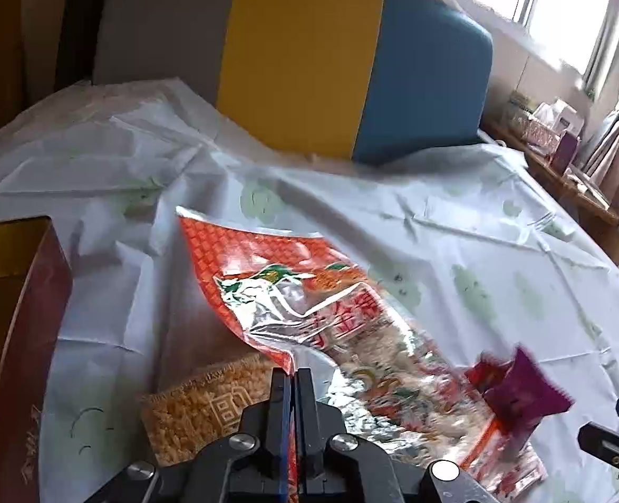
Prompt: Give a pixel on a large orange snack bag, and its distance along the optical axis in inches. It may not be in the frame, in which case answer 'skip'.
Response: (318, 313), 6.2 in

Prompt: How much farther than pixel (78, 445) is pixel (295, 102) from the camera? Reply in plain English.
Response: About 25.9 in.

